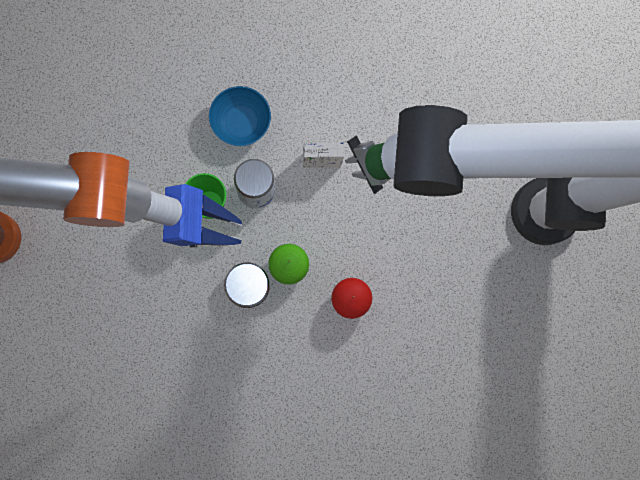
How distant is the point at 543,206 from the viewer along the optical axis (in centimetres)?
141.3

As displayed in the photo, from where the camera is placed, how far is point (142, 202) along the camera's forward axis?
101.4cm

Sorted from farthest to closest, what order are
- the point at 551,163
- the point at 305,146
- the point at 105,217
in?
1. the point at 305,146
2. the point at 551,163
3. the point at 105,217

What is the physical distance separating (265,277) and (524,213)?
0.515 m

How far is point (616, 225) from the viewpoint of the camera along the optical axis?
1.528 meters

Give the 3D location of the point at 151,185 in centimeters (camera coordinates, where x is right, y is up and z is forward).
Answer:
(-32.9, 10.6, 149.7)

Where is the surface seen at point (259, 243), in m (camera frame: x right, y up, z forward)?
(-0.117, -0.007, 1.490)

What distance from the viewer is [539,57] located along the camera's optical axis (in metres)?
1.571

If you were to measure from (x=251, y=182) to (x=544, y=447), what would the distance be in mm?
746

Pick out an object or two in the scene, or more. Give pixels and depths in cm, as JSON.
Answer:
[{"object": "bowl", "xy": [239, 116], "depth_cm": 152.0}, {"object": "can", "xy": [246, 285], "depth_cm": 144.3}]

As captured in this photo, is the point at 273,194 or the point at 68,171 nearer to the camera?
the point at 68,171

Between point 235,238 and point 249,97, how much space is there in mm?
394

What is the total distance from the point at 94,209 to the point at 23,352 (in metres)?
0.623

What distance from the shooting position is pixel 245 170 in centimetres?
139.7

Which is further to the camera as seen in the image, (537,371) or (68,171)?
(537,371)

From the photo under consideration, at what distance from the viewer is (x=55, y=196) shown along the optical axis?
942 mm

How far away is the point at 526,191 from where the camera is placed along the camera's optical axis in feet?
4.899

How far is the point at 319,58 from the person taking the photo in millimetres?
1549
